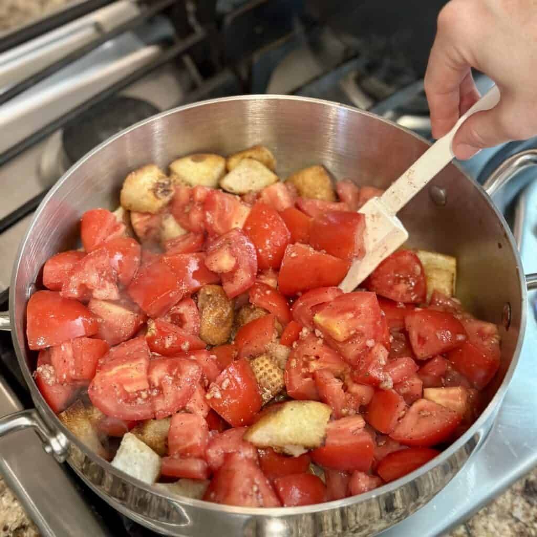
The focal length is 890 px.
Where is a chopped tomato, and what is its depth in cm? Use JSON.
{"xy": [241, 485], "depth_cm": 44.9}
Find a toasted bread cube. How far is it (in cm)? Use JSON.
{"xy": [291, 427], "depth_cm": 47.1}
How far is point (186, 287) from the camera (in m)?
0.538
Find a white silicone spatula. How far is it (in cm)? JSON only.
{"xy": [400, 195], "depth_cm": 53.8}
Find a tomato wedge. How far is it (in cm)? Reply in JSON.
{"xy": [56, 320], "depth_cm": 49.9}
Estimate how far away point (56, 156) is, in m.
0.618
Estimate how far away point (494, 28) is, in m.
0.436
